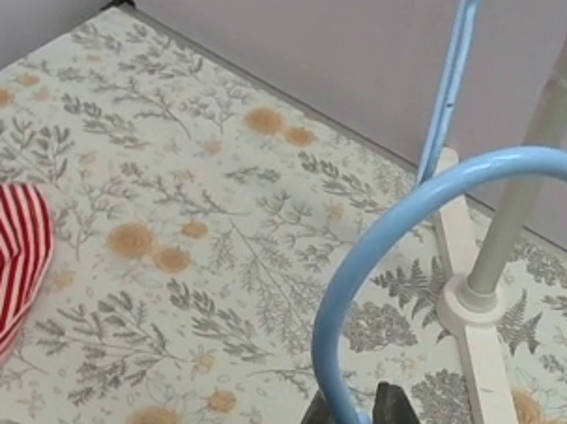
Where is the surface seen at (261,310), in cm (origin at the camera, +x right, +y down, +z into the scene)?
(-1.8, 8.4, 61.9)

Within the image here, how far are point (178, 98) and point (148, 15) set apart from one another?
0.16 meters

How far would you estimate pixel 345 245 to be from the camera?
676mm

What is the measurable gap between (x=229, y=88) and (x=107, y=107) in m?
0.13

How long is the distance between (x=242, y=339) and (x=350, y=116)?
0.31 metres

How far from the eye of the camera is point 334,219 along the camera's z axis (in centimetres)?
69.6

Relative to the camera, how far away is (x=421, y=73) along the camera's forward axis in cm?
71.7

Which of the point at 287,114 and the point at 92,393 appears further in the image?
the point at 287,114

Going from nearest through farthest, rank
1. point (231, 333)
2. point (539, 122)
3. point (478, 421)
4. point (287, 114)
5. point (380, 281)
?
point (539, 122) → point (478, 421) → point (231, 333) → point (380, 281) → point (287, 114)

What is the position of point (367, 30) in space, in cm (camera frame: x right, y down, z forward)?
(8.3, -17.2, 72.7)

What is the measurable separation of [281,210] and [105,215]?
6.14 inches

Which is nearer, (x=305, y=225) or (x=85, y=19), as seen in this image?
(x=305, y=225)

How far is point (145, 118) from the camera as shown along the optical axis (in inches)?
30.10

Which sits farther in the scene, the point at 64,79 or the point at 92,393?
the point at 64,79

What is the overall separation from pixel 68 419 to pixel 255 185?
0.919 ft

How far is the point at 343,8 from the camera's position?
28.79 inches

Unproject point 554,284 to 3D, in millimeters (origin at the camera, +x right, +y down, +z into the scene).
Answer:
(256, 68, 668)

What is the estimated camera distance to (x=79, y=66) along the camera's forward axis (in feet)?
2.65

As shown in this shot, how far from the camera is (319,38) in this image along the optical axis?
0.77m

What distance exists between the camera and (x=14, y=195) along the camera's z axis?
2.127ft

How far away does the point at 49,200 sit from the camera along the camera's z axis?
26.78 inches

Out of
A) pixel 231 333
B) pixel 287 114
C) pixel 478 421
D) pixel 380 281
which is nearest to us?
pixel 478 421

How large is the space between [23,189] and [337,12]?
1.094 ft
